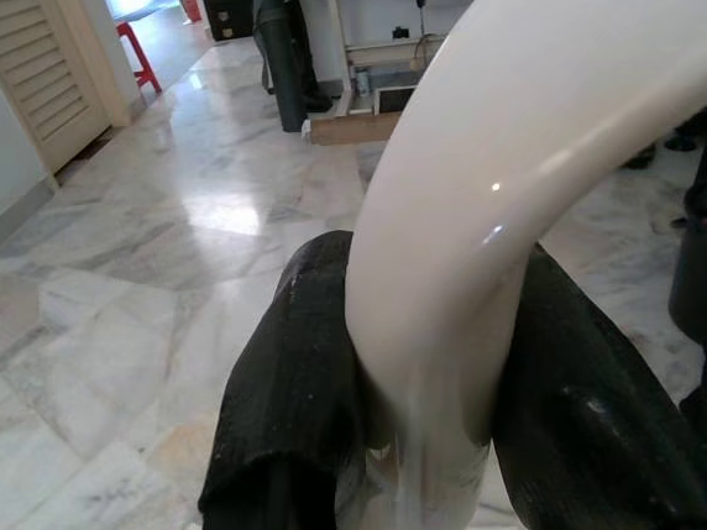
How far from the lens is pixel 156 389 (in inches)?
44.41

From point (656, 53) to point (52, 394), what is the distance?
1366mm

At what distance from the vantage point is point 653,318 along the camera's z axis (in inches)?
42.62

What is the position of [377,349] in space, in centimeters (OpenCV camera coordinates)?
(0.3, 1.0, 6.0)

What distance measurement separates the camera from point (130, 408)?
43.07 inches

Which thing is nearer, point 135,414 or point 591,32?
point 591,32

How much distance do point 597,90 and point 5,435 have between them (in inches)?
53.17

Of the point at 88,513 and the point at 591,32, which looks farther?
the point at 88,513

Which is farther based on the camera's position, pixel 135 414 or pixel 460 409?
pixel 135 414

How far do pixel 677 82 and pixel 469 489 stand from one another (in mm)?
77

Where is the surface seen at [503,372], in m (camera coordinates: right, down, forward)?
(0.020, 0.014, 0.067)

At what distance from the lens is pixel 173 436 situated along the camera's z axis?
1021mm

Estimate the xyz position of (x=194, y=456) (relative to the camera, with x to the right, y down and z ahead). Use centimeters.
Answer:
(-31.3, 37.7, 98.0)

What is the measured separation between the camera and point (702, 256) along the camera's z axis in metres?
0.935

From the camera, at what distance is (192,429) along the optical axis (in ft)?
3.381

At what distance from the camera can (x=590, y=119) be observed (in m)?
0.068

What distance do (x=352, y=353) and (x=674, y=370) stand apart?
1121 mm

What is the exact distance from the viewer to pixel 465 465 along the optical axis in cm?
8.3

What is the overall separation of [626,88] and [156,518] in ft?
3.393

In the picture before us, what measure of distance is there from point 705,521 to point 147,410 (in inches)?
45.86

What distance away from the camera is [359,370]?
61 mm
